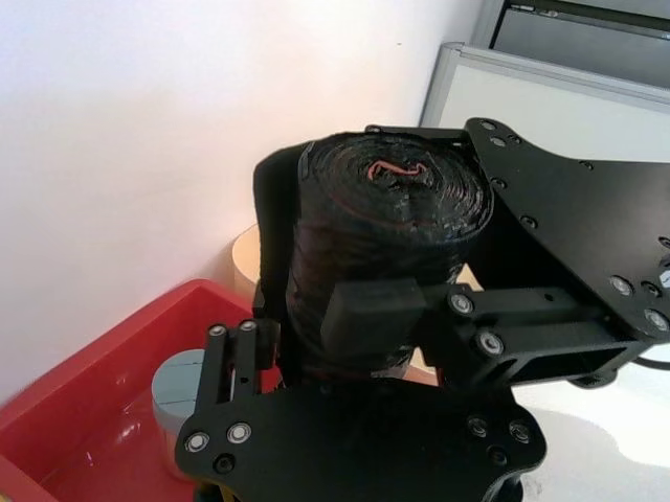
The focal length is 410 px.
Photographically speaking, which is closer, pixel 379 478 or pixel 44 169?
pixel 379 478

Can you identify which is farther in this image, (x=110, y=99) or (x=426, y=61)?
(x=426, y=61)

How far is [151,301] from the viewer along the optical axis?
1.015ft

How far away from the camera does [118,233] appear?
25.5 cm

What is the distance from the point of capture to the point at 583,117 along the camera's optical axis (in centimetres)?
57.0

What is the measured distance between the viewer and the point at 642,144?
1.820ft

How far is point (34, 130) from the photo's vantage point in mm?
185

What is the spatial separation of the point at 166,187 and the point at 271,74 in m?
0.129

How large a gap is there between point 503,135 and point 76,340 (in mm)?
264

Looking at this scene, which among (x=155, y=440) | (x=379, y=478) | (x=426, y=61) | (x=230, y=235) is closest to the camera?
(x=379, y=478)

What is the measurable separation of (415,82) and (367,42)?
18.9cm

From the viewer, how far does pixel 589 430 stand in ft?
1.219

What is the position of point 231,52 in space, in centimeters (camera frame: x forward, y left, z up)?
(28.2, 7.0, 13.7)

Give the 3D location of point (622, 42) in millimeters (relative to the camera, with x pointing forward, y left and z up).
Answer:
(581, -411, 299)

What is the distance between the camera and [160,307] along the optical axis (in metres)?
0.307

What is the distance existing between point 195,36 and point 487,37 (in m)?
0.558

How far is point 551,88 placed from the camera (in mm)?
570

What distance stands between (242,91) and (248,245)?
0.144 meters

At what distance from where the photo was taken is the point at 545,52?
62.5 centimetres

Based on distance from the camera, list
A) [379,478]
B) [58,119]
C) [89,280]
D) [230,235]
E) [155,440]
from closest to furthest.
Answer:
[379,478] < [58,119] < [89,280] < [155,440] < [230,235]

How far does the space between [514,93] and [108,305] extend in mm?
588

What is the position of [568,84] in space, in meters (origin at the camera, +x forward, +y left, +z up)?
(0.556, -0.320, 0.229)

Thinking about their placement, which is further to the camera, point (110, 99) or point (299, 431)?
point (110, 99)
